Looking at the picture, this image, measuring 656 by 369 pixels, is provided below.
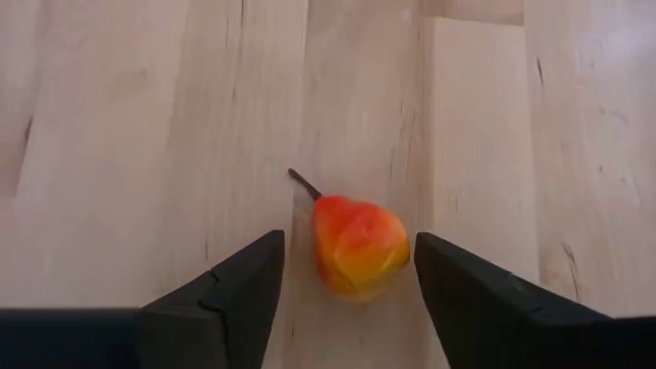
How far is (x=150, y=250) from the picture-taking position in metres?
0.112

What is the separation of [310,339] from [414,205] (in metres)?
0.060

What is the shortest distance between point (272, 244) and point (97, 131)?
79 millimetres

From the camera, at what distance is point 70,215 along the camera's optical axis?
0.366 ft

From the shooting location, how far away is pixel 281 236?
0.102 meters

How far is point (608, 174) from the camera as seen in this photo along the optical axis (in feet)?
0.434

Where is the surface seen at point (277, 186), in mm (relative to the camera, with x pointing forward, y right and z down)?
(119, -17, 0)

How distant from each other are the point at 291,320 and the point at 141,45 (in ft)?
0.375

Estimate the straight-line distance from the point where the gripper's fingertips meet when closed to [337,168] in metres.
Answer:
0.029

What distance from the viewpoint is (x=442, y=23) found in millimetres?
137

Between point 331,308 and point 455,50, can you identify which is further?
point 455,50

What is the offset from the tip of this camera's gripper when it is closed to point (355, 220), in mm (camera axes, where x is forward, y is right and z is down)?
(-9, -2, -8)

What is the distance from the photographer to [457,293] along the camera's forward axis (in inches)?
3.08

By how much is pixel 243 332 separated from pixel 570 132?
143mm

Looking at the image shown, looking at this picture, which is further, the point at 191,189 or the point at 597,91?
the point at 597,91

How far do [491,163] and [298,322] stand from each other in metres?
0.093

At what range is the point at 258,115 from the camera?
0.404ft

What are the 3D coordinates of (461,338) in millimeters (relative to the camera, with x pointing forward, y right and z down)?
(78, 32, 36)

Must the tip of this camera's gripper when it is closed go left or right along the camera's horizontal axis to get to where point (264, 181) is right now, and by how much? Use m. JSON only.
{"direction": "left", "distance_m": 0.032}

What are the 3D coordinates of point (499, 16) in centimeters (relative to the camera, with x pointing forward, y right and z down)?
(14.0, 7.4, -7.2)

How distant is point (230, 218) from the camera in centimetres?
11.6

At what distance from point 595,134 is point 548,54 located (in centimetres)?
3.8

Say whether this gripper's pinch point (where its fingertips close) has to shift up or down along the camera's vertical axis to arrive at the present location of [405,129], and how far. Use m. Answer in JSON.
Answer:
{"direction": "up", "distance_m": 0.040}

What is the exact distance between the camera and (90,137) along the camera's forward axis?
0.382 ft
